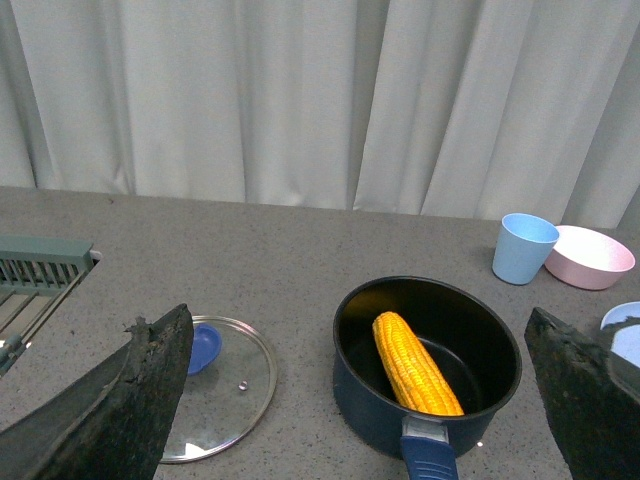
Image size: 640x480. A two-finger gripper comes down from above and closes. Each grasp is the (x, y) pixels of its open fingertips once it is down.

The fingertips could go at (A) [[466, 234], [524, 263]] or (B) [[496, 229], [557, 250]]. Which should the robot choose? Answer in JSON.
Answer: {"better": "B", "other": "slips"}

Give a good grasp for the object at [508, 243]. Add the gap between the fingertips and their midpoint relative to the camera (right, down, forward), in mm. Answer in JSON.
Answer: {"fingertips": [[492, 233], [557, 255]], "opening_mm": 90, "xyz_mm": [291, -4, 566]}

